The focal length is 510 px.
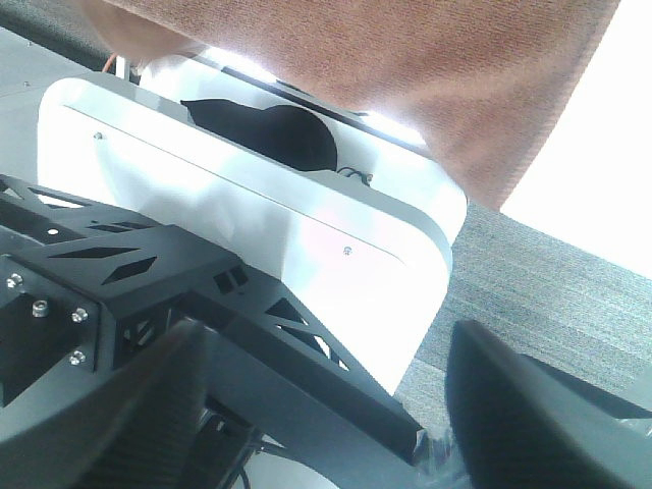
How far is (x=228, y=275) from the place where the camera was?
0.50 metres

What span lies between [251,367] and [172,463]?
10.37 inches

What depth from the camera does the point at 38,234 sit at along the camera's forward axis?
418mm

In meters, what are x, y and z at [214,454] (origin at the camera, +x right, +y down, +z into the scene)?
(-0.086, 0.176, 0.397)

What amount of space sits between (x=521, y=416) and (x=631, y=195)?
6.98 inches

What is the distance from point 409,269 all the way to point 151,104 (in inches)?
12.51

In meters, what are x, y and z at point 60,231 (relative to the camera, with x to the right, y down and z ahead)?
(-0.224, 0.004, 0.433)

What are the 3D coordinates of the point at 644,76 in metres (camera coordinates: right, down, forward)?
(0.125, -0.059, 0.202)

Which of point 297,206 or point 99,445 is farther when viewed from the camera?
point 297,206

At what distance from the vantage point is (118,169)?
1.837 ft

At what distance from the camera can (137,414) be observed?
0.08 meters

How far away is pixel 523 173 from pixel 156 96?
44.2cm

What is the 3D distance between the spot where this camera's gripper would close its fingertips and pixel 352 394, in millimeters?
241

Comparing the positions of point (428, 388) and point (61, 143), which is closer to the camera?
point (61, 143)

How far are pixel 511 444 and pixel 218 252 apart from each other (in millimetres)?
450

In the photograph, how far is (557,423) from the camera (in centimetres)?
7.7

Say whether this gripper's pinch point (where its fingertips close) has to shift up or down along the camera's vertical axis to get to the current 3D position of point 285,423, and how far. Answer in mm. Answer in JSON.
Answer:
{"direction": "down", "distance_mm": 107}

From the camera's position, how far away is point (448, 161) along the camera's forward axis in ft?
0.79

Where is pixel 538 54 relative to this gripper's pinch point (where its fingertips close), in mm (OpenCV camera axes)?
(82, -98, 79)

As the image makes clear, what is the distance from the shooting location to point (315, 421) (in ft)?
1.13

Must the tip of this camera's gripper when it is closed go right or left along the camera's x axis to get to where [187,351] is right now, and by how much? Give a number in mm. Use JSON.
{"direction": "left", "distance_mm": 28}

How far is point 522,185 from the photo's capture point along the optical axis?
0.771 feet

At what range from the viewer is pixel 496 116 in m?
0.22

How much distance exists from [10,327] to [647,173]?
1.184ft

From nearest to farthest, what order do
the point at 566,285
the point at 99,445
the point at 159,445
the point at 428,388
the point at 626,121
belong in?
the point at 99,445
the point at 159,445
the point at 626,121
the point at 566,285
the point at 428,388

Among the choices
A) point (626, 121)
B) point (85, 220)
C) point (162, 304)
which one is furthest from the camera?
point (85, 220)

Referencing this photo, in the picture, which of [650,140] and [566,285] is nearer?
[650,140]
